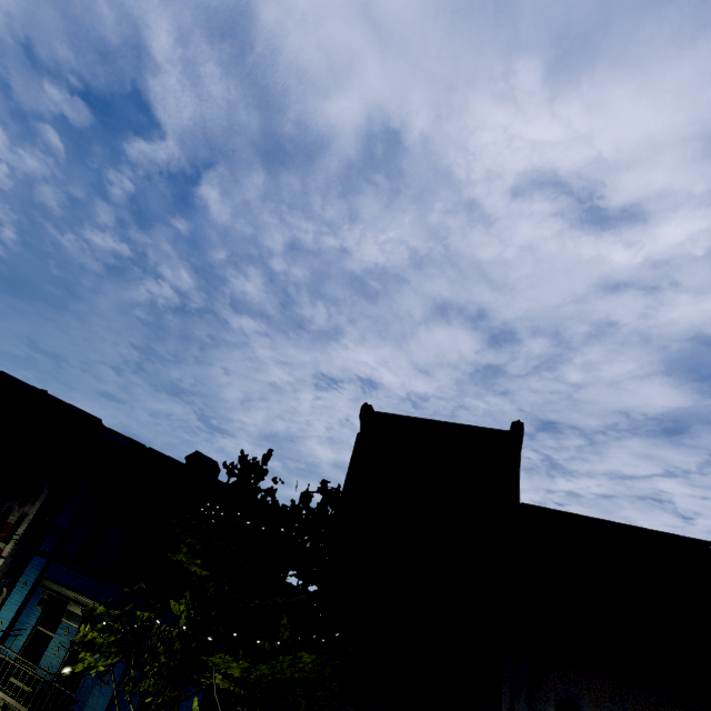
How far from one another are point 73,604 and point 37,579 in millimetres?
2060

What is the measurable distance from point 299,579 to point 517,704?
5820 millimetres

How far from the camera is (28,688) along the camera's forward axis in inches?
399

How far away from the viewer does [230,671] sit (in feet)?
20.2

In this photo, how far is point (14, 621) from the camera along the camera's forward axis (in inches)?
469

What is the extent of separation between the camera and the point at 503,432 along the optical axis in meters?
11.5

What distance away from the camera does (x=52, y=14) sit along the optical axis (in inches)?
3125

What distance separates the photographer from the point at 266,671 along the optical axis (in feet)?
20.4

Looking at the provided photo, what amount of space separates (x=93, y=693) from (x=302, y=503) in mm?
9540

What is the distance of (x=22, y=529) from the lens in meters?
13.9

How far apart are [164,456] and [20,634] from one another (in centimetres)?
873

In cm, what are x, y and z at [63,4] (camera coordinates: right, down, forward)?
(-6506, -7820, 7931)

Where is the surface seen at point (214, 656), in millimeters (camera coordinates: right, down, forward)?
(-2446, 5230, 6188)

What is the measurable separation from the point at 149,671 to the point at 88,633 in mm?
1577

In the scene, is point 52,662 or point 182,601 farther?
point 52,662

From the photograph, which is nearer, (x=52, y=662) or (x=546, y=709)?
(x=546, y=709)

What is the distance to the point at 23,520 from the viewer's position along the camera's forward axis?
1445 cm

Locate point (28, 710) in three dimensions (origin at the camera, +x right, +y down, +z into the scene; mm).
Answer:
(-8477, 9197, 9211)

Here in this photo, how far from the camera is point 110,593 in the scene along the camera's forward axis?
11727 mm

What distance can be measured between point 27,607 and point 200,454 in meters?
7.57
